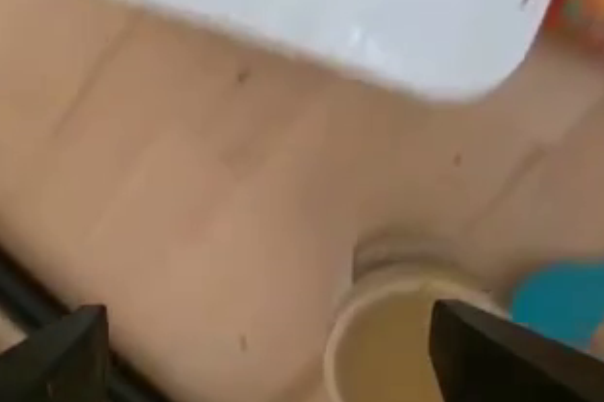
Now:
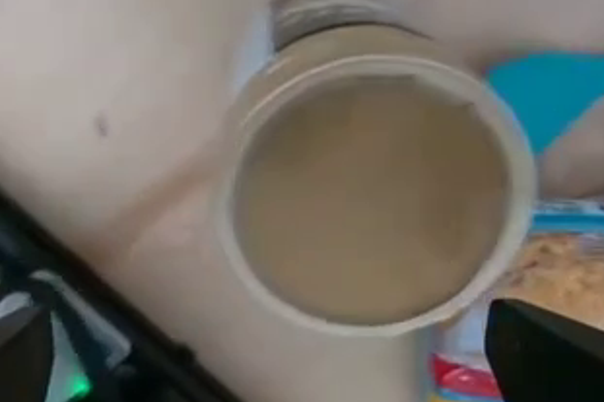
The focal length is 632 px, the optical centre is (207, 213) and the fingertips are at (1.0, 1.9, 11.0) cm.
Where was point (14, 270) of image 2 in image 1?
out of view
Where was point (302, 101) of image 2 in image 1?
[364, 314]
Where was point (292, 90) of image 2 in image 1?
[358, 307]
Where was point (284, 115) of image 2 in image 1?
[356, 324]
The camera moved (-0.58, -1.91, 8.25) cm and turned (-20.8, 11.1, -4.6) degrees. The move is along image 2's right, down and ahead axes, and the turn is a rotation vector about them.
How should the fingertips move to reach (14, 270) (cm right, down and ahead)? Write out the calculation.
In image 1: out of view, so can't triangulate
Estimated depth ≈ 22.9 cm
Right of the camera = (x - centre x) * depth / focal length = (14 - 207) * 22.9 / 632 = -7.0 cm
Down from the camera = (y - centre y) * depth / focal length = (270 - 213) * 22.9 / 632 = 2.1 cm
From the fingertips = (right, down, depth) - fingertips = (-7.0, 2.1, 22.9) - (1.0, 1.9, 11.0) = (-8.0, 0.2, 11.9) cm
Is that point where the fingertips would close? no
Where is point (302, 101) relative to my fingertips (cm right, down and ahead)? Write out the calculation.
In image 1: (364, 314)
Lens distortion: small
Without the rotation = (364, 314) rotated by (20.8, -11.1, 4.6) degrees = (239, 89)
Parallax in x = 239 - 302 = -63 px
Pixels from centre = 239 - 207 = 32 px
Depth = (focal length * move right - pixels from centre * move ahead) / parallax = (632 * (-0.58) - 32 * 8.25) / (-63) = (-366.56 - 264) / (-63) = -630.56 / (-63) = 10.0 cm
Right of the camera = (x - centre x) * depth / focal length = (302 - 207) * 10.0 / 632 = 1.5 cm
Down from the camera = (y - centre y) * depth / focal length = (101 - 213) * 10.0 / 632 = -1.8 cm
From the fingertips = (right, down, depth) - fingertips = (1.5, -1.8, 10.0) - (1.0, 1.9, 11.0) = (0.5, -3.7, -1.0) cm
Is that point where the fingertips would close? no
